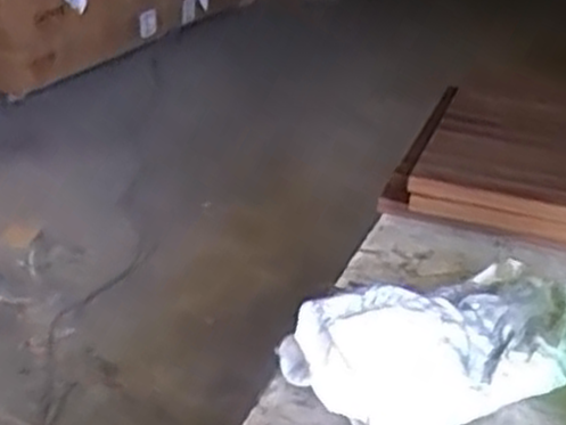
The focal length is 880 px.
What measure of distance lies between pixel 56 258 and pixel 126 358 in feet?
1.62

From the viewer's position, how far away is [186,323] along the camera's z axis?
2076 mm

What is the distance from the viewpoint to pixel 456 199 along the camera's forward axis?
2.601 feet

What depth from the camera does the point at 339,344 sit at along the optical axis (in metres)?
0.57

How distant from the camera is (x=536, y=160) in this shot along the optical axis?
2.747ft

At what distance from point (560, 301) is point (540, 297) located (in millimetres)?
15

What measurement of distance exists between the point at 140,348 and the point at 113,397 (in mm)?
164

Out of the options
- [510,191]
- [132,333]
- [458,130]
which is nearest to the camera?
[510,191]

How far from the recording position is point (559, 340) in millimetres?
603

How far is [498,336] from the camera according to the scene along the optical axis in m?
0.61

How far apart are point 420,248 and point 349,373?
0.859 ft

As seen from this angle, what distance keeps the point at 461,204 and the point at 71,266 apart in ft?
5.32

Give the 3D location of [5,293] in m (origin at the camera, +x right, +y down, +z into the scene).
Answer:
(-0.666, 0.195, 2.133)

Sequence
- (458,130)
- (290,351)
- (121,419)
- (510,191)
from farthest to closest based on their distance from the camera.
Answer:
(121,419), (458,130), (510,191), (290,351)

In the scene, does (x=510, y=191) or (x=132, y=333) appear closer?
(x=510, y=191)

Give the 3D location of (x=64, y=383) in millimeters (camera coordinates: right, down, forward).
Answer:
(-446, 350, 1803)

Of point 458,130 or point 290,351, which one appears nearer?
point 290,351

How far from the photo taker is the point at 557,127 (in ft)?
3.12

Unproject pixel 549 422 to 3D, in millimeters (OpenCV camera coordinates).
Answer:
(184, 145, 598)

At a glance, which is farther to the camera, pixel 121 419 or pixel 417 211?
pixel 121 419

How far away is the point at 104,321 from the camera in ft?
6.60

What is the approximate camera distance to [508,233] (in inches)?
31.21
